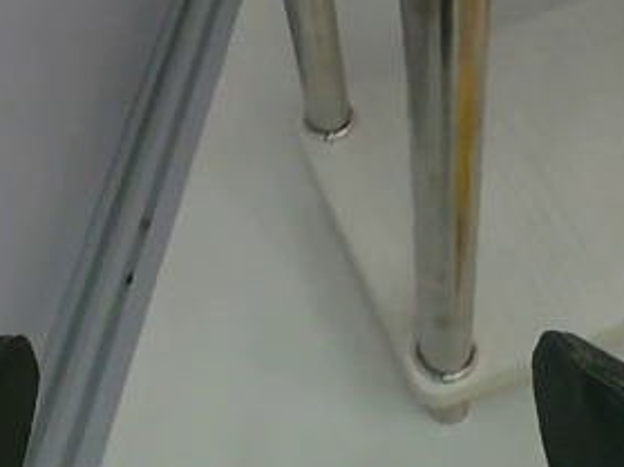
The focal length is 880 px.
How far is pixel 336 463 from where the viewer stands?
461 millimetres

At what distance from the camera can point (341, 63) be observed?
45.6 cm

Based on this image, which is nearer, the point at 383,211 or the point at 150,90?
the point at 383,211

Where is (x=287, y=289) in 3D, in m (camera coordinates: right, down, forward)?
(-0.015, 0.033, 0.522)

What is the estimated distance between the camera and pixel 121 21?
0.63 m

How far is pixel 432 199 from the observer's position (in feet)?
0.96

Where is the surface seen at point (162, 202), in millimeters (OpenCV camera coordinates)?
(-103, -21, 593)

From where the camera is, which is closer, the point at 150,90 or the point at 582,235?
the point at 582,235

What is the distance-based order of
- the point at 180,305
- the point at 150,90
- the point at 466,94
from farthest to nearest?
1. the point at 150,90
2. the point at 180,305
3. the point at 466,94

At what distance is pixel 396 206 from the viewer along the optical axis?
465 millimetres

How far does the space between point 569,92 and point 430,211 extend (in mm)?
231

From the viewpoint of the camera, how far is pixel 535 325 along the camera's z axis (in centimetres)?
41.9

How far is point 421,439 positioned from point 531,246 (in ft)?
0.38

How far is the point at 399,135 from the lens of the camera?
49.1 cm

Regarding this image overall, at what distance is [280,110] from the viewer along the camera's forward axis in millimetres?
598

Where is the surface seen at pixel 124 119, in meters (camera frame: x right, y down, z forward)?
(-0.139, -0.084, 0.642)

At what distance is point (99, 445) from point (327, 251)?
0.18 metres

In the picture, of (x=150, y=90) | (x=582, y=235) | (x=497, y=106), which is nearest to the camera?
(x=582, y=235)

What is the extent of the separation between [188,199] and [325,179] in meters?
0.12

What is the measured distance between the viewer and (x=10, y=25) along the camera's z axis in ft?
1.62

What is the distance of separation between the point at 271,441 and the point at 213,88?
273 millimetres

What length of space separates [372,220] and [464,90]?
0.22 meters

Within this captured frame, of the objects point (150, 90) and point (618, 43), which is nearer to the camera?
point (618, 43)
